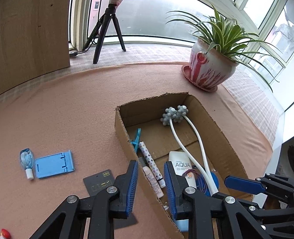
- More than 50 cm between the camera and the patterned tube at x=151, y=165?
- Nope.
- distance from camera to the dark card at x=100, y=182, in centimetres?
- 18.6 cm.
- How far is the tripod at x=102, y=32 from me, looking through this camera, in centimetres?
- 32.0 cm.
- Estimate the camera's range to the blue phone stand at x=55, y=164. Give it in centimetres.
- 17.3 cm.
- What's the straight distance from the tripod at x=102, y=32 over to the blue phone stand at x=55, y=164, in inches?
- 14.3 in.
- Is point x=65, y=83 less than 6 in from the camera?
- Nope.
